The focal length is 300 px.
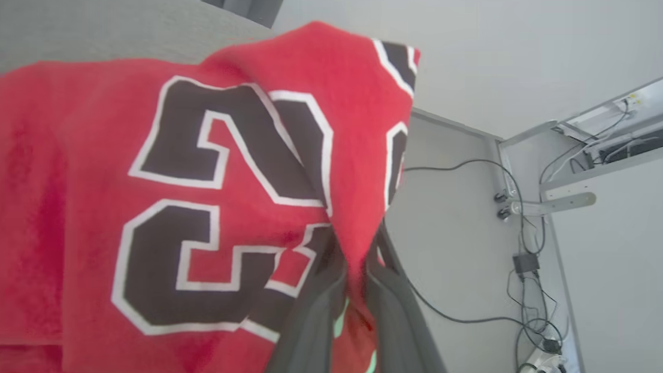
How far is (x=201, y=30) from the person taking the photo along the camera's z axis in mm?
265

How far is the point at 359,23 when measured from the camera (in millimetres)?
528

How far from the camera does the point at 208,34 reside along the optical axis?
26.7cm

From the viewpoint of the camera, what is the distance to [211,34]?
26.9cm

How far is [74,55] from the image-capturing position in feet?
0.676

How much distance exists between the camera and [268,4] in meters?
0.478

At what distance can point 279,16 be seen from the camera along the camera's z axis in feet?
1.692

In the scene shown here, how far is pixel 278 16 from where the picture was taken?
1.683ft

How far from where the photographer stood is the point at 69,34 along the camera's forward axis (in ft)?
0.689
